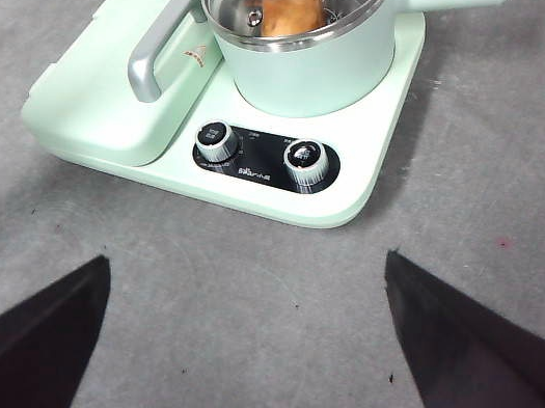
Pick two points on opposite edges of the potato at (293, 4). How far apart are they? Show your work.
True span ≈ 5.0 cm
Endpoints: (261, 8), (322, 2)
Span in the image = sqrt((322 - 261)^2 + (8 - 2)^2) = 61 px
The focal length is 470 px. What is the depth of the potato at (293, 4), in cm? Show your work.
Distance = focal length * true span / span in the image = 470 * 5.0 / 61 = 38.5 cm
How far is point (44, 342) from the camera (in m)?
0.09
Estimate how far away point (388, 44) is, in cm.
39.5
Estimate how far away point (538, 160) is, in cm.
38.8
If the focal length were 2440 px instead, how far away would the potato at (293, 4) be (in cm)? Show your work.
Distance = focal length * true span / span in the image = 2440 * 5.0 / 61 = 200.0 cm
